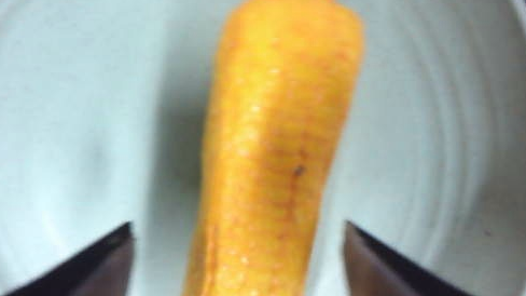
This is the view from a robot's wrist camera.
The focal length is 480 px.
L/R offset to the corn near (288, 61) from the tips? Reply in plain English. With respect to the gripper tips, the lateral displacement of the corn is 12 millimetres right.
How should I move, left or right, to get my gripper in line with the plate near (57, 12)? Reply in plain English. To line up with the plate, the gripper must shift left.
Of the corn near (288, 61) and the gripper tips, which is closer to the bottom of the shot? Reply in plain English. The gripper tips are nearer the bottom of the shot than the corn near (288, 61).
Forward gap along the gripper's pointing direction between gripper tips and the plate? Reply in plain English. The forward offset of the plate from the gripper's fingertips along the approach axis is 38 millimetres.
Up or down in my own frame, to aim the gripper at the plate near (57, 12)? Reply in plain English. In the gripper frame, pointing straight at the plate near (57, 12) requires the gripper to move up.
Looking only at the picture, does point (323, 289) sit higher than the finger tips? No.
